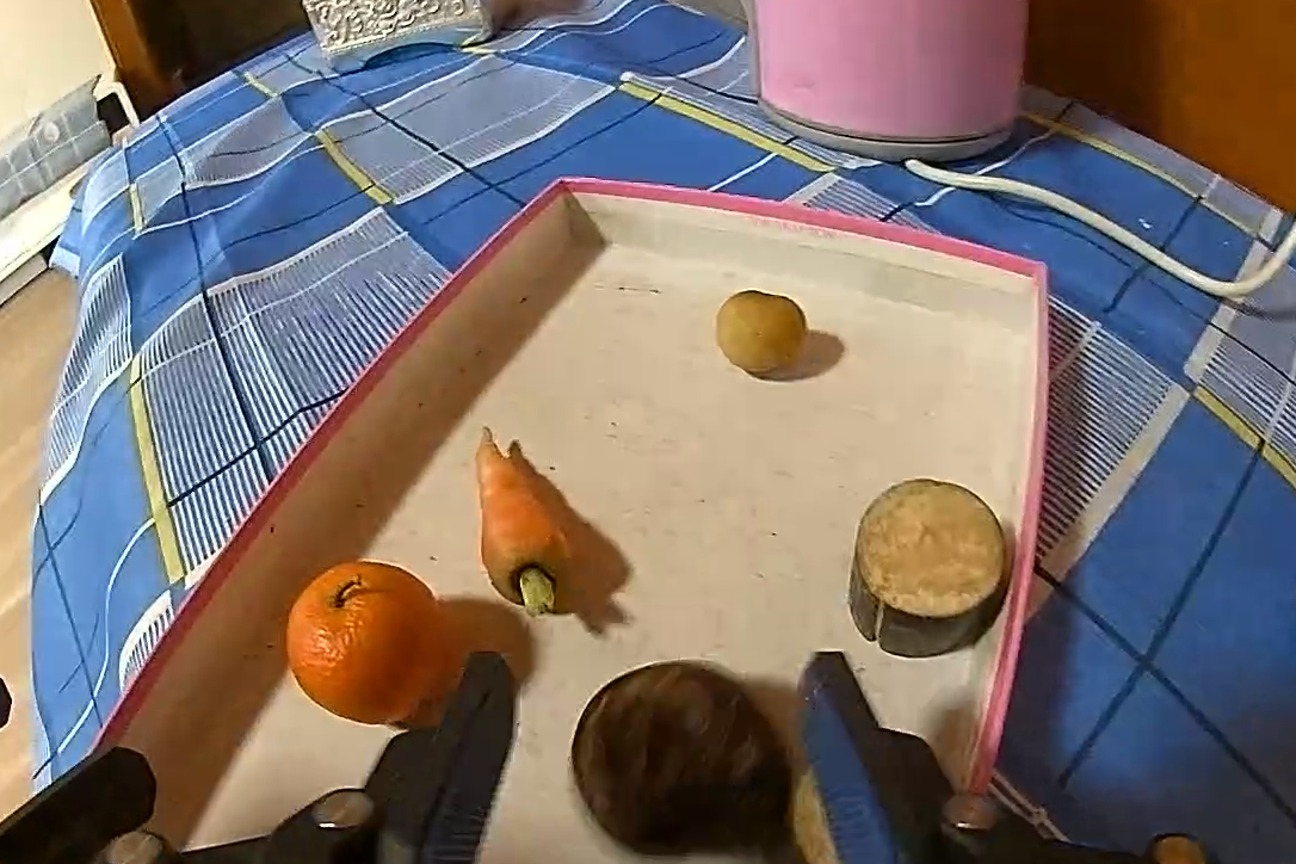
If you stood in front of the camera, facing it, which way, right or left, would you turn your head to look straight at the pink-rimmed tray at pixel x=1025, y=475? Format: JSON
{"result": "left"}

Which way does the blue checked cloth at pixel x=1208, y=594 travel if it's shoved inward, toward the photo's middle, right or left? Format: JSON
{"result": "left"}

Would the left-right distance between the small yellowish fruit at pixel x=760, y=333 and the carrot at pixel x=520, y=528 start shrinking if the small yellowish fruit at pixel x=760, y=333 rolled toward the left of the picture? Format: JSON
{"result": "yes"}

